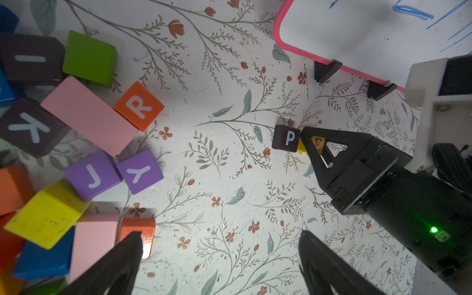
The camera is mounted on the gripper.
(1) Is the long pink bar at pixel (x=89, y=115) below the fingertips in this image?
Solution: No.
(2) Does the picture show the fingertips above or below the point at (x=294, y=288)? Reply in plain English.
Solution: In the picture, the fingertips are above the point at (x=294, y=288).
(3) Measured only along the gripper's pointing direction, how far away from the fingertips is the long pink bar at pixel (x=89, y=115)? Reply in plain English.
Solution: About 6.5 centimetres along the axis.
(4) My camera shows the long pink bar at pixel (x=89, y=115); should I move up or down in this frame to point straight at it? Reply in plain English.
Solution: The gripper should go up.
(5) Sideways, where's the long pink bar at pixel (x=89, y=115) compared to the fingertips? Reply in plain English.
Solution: For the long pink bar at pixel (x=89, y=115): 10.7 centimetres to the left.
